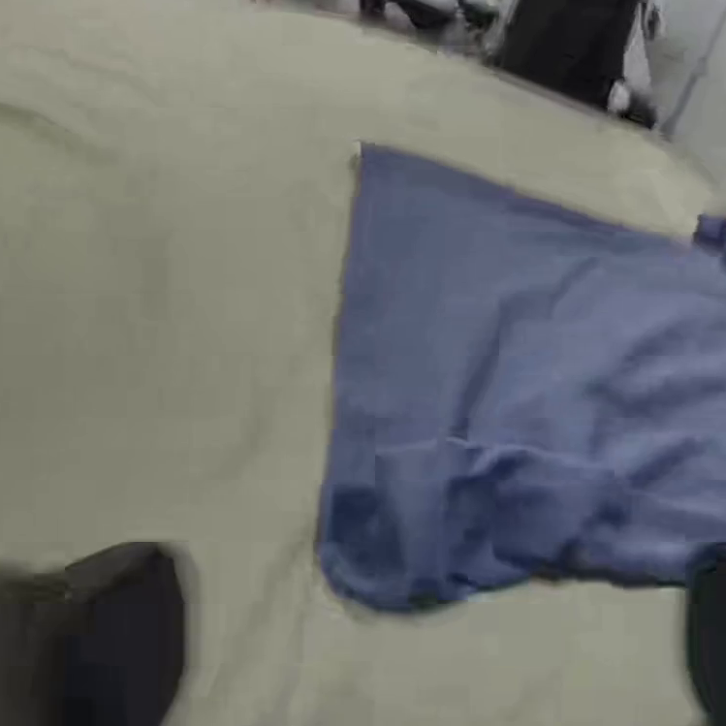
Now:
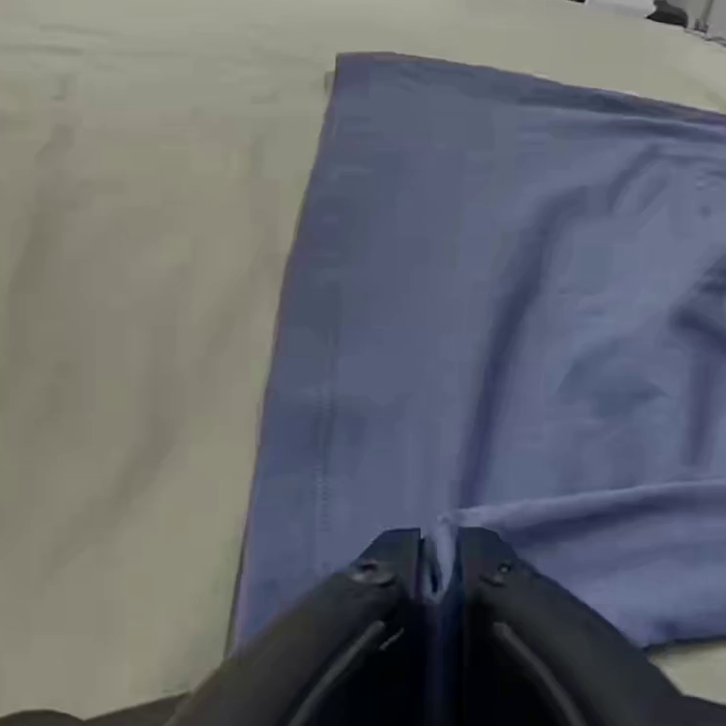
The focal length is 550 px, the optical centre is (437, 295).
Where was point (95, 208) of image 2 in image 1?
[179, 250]
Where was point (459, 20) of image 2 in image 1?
[463, 118]
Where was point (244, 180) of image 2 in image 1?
[289, 248]
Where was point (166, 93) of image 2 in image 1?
[219, 154]
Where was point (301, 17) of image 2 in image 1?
[322, 92]
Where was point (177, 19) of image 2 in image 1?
[218, 73]
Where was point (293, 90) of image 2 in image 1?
[319, 171]
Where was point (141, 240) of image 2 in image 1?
[218, 283]
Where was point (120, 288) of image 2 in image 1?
[208, 316]
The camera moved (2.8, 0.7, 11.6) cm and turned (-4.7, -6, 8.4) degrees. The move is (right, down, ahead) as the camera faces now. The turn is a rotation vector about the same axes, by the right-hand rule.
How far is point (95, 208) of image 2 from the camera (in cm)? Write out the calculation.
In image 1: (179, 250)
Lens distortion: too large to triangulate
Estimated depth ≈ 23.1 cm
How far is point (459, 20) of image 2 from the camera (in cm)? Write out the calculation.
In image 1: (463, 118)
Lens distortion: too large to triangulate
Estimated depth ≈ 61.0 cm
